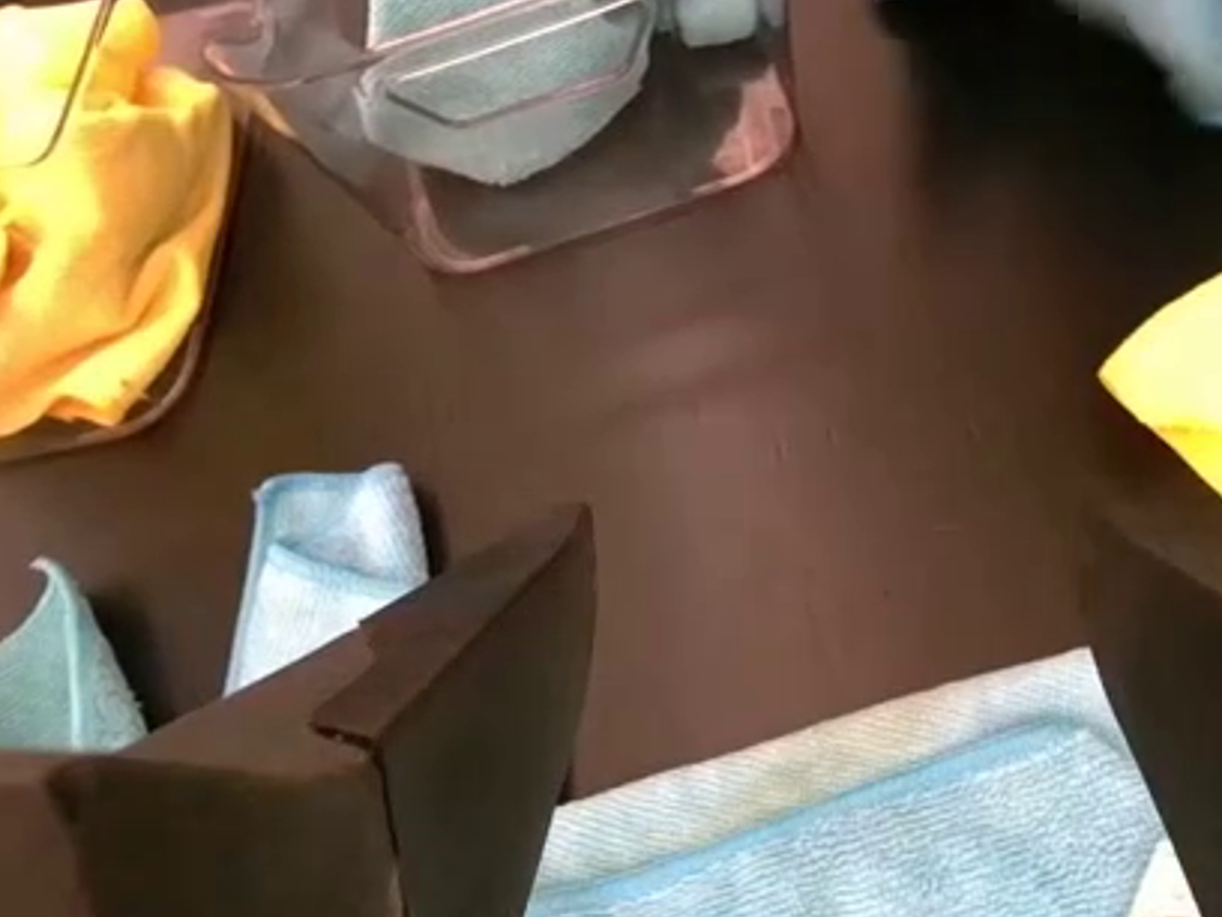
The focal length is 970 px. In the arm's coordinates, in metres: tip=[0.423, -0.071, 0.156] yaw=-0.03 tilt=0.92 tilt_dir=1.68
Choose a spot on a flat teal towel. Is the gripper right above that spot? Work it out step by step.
Flat teal towel: at (834, 807)
Spot straight below the gripper: (903, 797)
Gap right in the image ≈ -0.017 m
Gap up in the image ≈ -0.002 m
Image right, in the arm's axes = (cos(yaw), sin(yaw)) = (cos(-0.03), sin(-0.03)) = (1.000, -0.030)
Image up, in the arm's axes = (-sin(yaw), cos(yaw)) = (0.030, 1.000)
Move = gap right * image right + gap up * image up = -0.017 * (1.000, -0.030) + (-0.002) * (0.030, 1.000) = (-0.017, -0.001) m
New position = tip + move = (0.423, -0.071) + (-0.017, -0.001) = (0.406, -0.072) m
Length of the move = sqrt((-0.017)^2 + (-0.001)^2) = 0.017 m
Lined up (within 0.02 m)? 0.017 < 0.02, so yes
